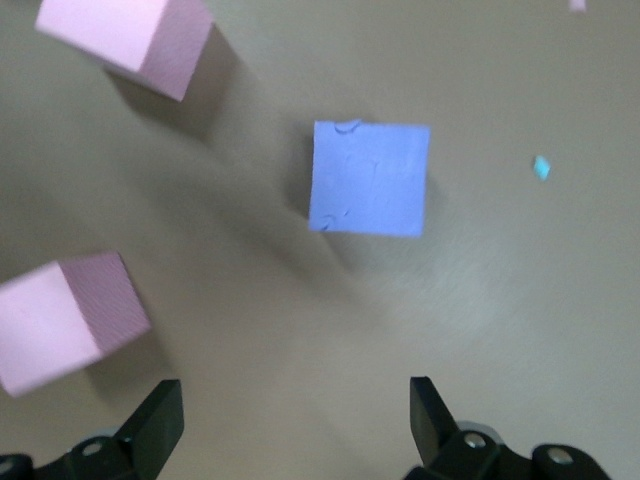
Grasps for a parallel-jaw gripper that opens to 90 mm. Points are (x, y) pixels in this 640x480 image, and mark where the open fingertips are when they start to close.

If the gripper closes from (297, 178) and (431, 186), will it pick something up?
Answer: Yes

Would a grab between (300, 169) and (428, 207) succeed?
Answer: Yes

